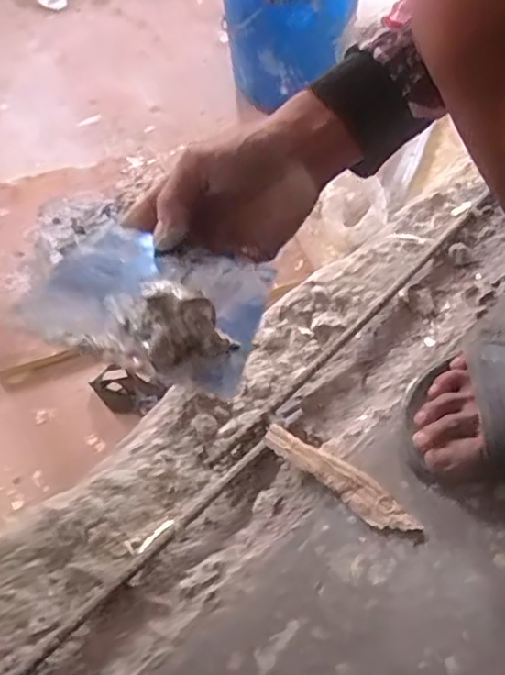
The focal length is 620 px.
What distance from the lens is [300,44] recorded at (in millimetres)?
1033

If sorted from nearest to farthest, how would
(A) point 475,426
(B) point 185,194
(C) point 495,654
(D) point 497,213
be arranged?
1. (B) point 185,194
2. (C) point 495,654
3. (A) point 475,426
4. (D) point 497,213

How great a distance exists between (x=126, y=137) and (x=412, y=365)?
0.785 m

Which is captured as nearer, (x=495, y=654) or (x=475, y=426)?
(x=495, y=654)

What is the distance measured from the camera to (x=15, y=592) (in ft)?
1.600

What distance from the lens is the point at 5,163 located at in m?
1.092

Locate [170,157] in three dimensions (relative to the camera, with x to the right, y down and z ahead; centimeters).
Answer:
(-13.7, -30.4, 108.6)

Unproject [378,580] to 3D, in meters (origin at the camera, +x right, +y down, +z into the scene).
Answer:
(0.099, 0.193, 0.479)

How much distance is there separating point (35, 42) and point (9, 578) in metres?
1.116

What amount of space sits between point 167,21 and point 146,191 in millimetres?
511

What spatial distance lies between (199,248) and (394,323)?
0.281 metres

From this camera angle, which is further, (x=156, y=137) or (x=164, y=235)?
(x=156, y=137)

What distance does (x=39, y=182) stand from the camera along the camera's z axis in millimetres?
1070

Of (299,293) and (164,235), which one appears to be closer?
(164,235)

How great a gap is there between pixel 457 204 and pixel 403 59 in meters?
0.316

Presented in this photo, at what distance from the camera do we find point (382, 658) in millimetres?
449

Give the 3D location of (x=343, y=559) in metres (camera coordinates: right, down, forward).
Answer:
(0.073, 0.179, 0.489)

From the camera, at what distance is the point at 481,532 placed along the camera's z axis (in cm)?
49.9

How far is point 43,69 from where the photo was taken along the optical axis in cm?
123.0

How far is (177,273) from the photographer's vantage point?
1.279 ft

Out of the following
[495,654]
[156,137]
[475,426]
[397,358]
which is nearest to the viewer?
[495,654]

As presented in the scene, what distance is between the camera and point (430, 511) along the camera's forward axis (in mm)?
508

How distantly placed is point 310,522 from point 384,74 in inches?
13.51
